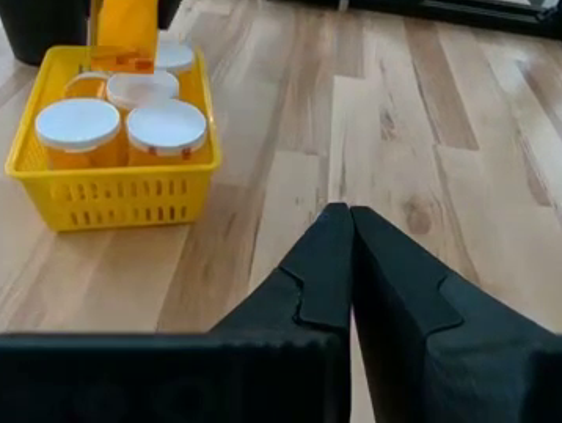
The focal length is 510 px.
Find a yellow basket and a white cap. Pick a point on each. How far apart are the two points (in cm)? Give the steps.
Yellow basket: pixel (110, 197), depth ≈ 29.1 cm
White cap: pixel (79, 121), depth ≈ 28.8 cm
Difference across the image ≈ 4.6 cm
Depth difference = 29.1 − 28.8 = 0.3 cm
Total distance = √(difference across the image² + depth difference²) = √(4.6² + 0.3²) = 4.6 cm
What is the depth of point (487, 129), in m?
0.478
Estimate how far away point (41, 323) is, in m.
0.259
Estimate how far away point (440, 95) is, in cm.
52.2
